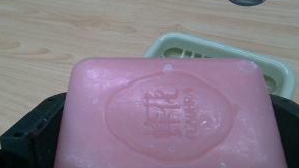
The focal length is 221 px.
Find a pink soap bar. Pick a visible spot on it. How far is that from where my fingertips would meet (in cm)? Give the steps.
Where the fingertips would meet: pixel (163, 112), depth ≈ 11.2 cm
Pink soap bar: pixel (170, 128), depth ≈ 7.3 cm
Forward = object depth - fingertip depth = 7.3 - 11.2 = -3.9 cm
Right of the fingertips ≈ -0.1 cm
Down from the fingertips ≈ 0.3 cm
Distance = √(forward² + right² + down²) = √((-3.9)² + (-0.1)² + 0.3²) = 3.9 cm
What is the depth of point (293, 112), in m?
0.08
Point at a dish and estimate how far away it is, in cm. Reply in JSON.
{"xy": [282, 72], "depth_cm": 17.0}
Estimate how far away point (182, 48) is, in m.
0.21
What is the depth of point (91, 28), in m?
0.28
